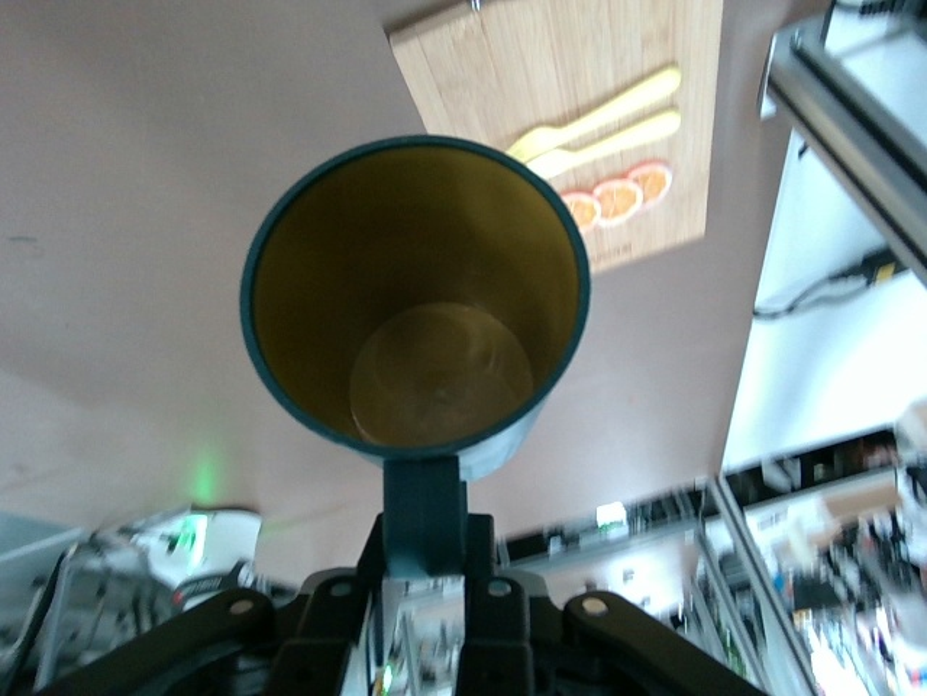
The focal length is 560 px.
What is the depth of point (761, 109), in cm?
51.3
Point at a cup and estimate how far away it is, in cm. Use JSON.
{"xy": [419, 292], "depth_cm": 21.6}
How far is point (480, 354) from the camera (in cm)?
22.3
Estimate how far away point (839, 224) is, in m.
0.70
